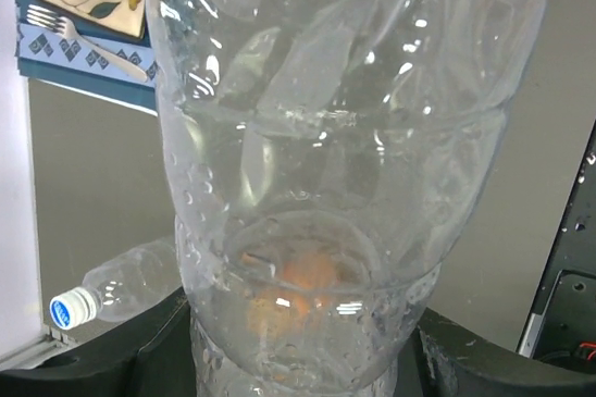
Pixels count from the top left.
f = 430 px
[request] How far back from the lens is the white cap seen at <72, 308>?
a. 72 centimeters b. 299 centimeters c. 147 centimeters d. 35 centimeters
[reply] d
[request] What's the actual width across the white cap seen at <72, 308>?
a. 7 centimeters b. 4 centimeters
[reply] b
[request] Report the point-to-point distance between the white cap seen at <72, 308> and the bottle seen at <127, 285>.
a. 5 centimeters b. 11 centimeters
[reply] a
